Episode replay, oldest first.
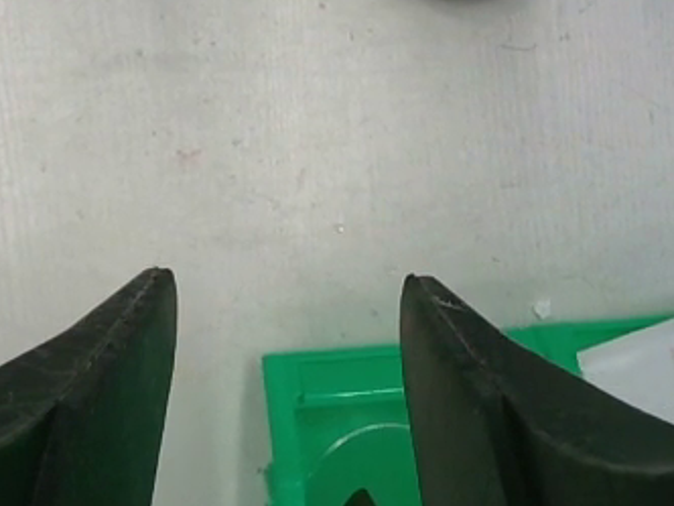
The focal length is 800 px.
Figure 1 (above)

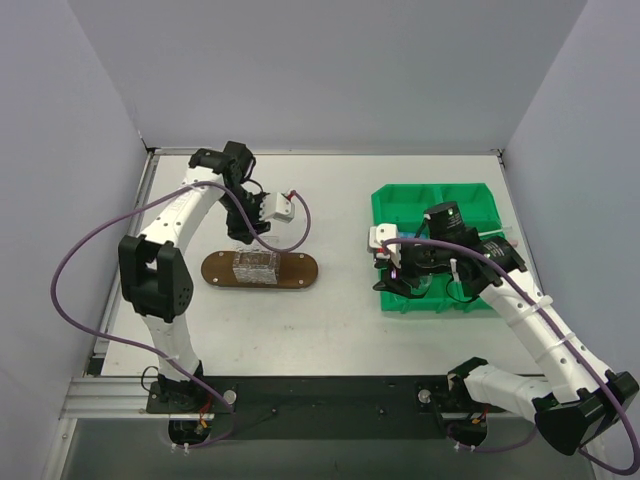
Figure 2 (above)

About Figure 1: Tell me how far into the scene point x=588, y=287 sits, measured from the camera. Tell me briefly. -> Looking through the camera, point x=588, y=287 is about 399 mm away.
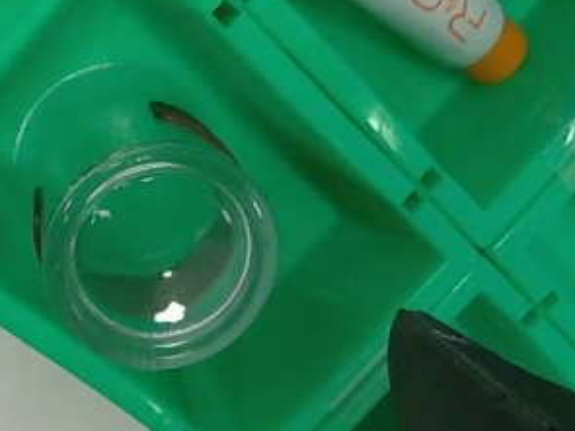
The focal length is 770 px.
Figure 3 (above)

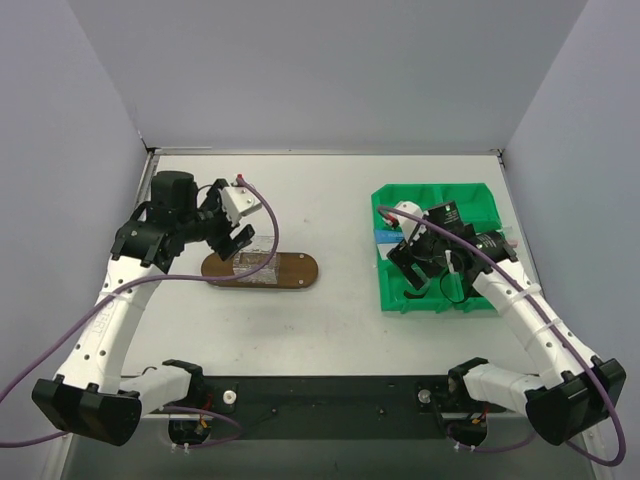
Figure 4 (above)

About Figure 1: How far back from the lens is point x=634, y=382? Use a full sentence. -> Seen from the camera, point x=634, y=382 lies at a depth of 347 mm.
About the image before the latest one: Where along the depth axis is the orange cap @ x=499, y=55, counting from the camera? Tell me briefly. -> The depth of the orange cap @ x=499, y=55 is 309 mm.
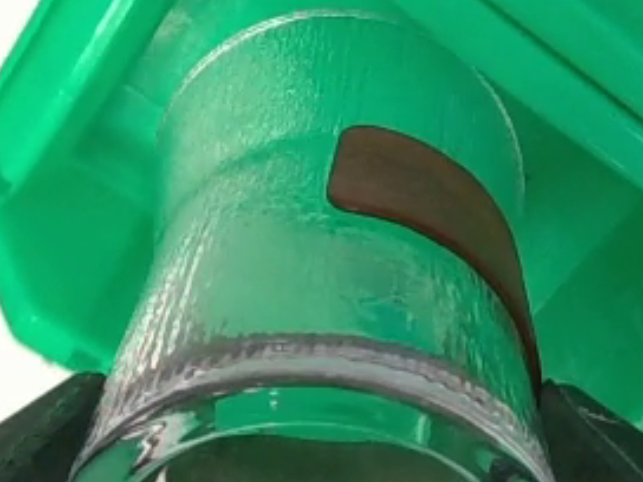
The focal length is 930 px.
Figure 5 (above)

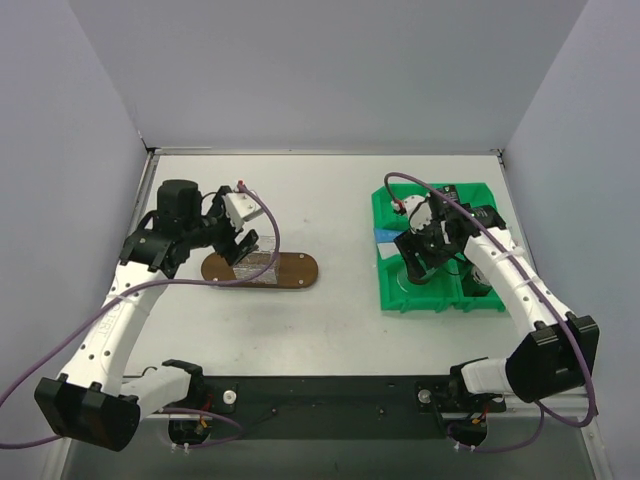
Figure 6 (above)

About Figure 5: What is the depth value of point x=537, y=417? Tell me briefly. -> Looking through the camera, point x=537, y=417 is about 121 mm away.
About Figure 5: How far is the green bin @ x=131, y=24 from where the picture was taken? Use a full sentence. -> Measured from the camera, the green bin @ x=131, y=24 is 220 mm away.
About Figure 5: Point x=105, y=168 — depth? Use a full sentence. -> The estimated depth of point x=105, y=168 from the camera is 265 mm.
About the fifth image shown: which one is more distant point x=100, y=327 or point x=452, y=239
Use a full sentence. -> Of point x=100, y=327 and point x=452, y=239, the one with the larger depth is point x=100, y=327.
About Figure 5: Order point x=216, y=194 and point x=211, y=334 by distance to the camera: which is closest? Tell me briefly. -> Depth-wise, of point x=216, y=194 and point x=211, y=334, the nearer is point x=211, y=334.
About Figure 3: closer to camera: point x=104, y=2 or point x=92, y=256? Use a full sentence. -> Checking point x=104, y=2 against point x=92, y=256, the one with less depth is point x=92, y=256.
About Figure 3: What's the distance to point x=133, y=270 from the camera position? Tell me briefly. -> The scene depth at point x=133, y=270 is 228 mm.
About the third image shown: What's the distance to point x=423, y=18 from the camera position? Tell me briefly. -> Measured from the camera, point x=423, y=18 is 286 mm away.
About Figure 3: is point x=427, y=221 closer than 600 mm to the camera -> yes
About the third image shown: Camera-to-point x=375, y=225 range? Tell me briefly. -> In camera coordinates, point x=375, y=225 has a depth of 307 mm.
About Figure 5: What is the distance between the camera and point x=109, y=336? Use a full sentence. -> The estimated depth of point x=109, y=336 from the camera is 219 mm.
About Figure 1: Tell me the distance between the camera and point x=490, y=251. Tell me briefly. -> The camera is separated from point x=490, y=251 by 391 mm.
